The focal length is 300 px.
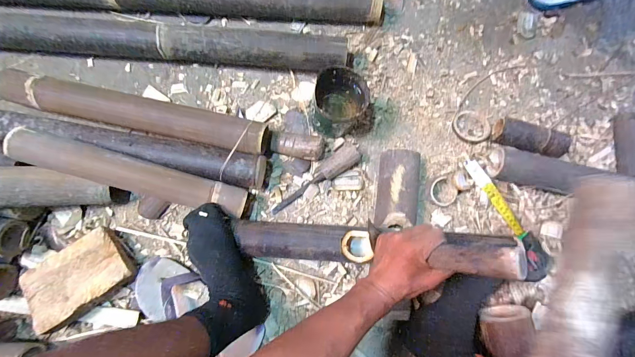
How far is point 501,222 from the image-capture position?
60.1 centimetres

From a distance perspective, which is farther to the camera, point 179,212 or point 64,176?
point 179,212

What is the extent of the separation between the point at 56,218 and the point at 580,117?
1.082 metres

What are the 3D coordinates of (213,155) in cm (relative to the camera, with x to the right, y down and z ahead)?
(-19.2, -4.3, 55.6)

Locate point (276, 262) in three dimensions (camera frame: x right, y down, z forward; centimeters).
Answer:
(-8.0, 16.4, 58.8)

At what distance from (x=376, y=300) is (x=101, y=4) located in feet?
2.494

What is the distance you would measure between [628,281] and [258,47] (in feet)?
2.802

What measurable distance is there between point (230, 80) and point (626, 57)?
2.874ft

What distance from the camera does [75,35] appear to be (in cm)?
60.0

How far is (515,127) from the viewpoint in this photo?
596mm

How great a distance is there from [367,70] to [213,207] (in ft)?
1.399

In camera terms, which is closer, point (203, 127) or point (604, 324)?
point (604, 324)

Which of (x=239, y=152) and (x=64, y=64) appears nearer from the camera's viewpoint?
(x=239, y=152)

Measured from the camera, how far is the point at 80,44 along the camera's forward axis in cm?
60.6

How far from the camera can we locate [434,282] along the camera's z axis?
41.4 centimetres

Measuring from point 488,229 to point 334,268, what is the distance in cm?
31.4

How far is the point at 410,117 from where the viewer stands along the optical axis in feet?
2.111

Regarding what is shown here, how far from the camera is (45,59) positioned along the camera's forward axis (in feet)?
2.060

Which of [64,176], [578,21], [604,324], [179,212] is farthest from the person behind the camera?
[578,21]

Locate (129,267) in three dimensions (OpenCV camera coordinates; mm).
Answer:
(-343, 163, 553)

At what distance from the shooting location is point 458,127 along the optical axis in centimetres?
63.7

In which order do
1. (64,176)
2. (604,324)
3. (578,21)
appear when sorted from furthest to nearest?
(578,21)
(64,176)
(604,324)

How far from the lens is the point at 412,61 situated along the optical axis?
0.663 m
